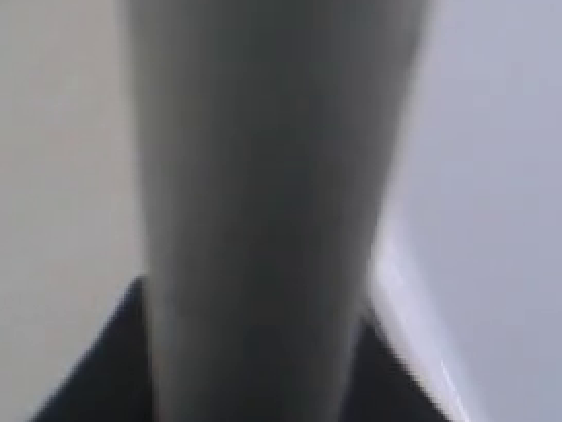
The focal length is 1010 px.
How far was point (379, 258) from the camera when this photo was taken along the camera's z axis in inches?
12.84

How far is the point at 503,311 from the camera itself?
337mm

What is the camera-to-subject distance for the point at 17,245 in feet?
1.049

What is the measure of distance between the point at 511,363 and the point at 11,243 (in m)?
0.165

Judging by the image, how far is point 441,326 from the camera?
336 mm

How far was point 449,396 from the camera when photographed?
0.339 m

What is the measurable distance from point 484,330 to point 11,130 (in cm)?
16.4

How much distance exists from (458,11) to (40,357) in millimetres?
171

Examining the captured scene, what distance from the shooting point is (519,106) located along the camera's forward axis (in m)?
0.322

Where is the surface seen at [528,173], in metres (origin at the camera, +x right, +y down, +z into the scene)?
(0.078, -0.012, 0.328)

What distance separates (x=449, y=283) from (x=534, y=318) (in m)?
0.030

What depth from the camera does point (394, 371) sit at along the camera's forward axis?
0.097 m

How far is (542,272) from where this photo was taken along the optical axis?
335 mm

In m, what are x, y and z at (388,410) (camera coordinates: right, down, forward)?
(0.009, 0.017, 0.089)

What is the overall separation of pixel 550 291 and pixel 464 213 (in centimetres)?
3.9

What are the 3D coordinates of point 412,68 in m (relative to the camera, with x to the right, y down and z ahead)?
(0.038, -0.041, 0.292)

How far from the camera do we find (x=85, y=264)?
32.3cm
